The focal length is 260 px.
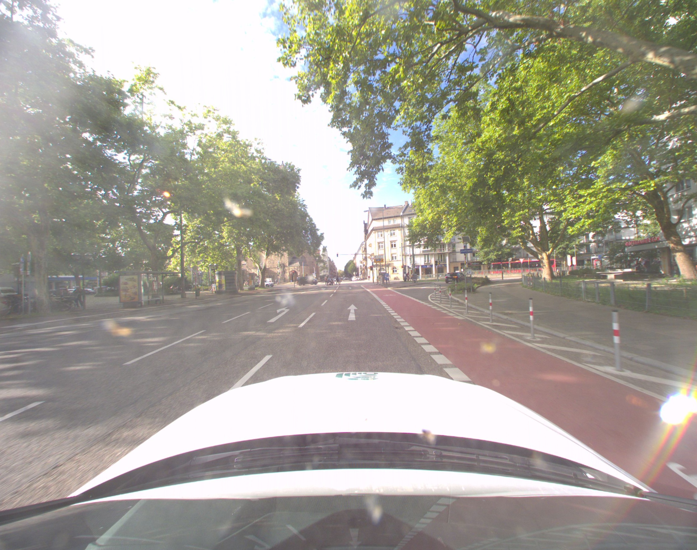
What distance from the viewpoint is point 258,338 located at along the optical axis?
6552 mm

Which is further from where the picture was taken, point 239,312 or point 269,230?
point 269,230

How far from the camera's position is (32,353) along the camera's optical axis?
232 inches

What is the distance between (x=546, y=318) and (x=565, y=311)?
5.22 feet

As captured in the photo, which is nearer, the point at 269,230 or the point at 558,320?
the point at 558,320

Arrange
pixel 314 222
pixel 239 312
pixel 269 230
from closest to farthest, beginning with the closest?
pixel 239 312, pixel 269 230, pixel 314 222

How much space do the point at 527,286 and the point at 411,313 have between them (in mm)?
14452

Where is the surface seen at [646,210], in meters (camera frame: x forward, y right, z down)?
(21.80, 24.49, -5.23)

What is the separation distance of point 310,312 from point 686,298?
468 inches

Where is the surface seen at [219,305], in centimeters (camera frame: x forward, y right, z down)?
(1849, -950, 226)

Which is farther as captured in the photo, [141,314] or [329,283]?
[329,283]

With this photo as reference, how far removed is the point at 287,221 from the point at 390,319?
2784 centimetres

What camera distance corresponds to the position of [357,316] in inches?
389

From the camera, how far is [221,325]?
870 centimetres

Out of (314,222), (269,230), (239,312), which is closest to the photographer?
(239,312)

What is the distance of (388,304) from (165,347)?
9.67m

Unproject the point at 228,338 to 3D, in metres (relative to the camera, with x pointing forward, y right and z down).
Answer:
(6.61, -3.16, 1.63)

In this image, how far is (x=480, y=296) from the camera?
15019 millimetres

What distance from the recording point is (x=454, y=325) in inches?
303

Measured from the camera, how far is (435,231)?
110ft

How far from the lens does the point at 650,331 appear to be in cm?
582

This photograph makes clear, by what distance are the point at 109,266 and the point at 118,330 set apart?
6861 cm

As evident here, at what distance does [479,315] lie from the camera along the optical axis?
9.42 m
